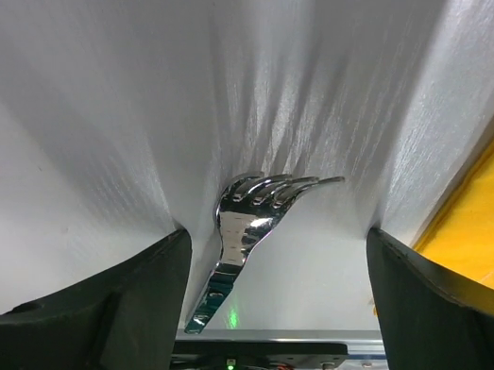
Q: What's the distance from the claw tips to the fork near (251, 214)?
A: 0.024m.
